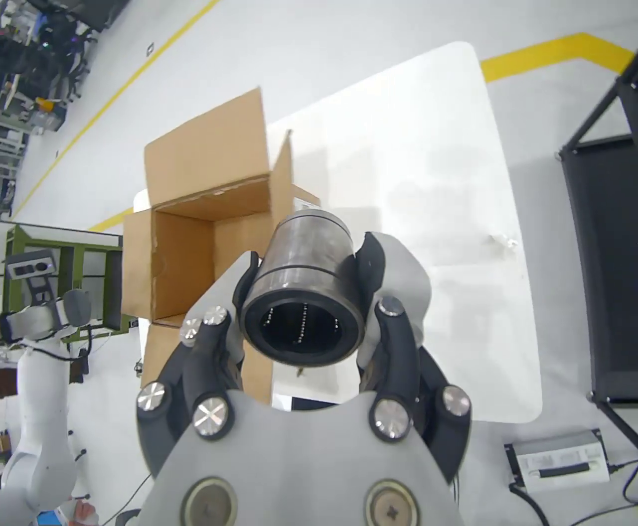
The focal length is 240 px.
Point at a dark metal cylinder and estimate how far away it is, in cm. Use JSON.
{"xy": [302, 315], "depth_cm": 11.4}
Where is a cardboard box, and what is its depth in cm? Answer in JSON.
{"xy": [218, 199], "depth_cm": 42.4}
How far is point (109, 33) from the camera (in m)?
2.904
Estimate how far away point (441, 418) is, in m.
0.064
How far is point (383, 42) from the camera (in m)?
1.102
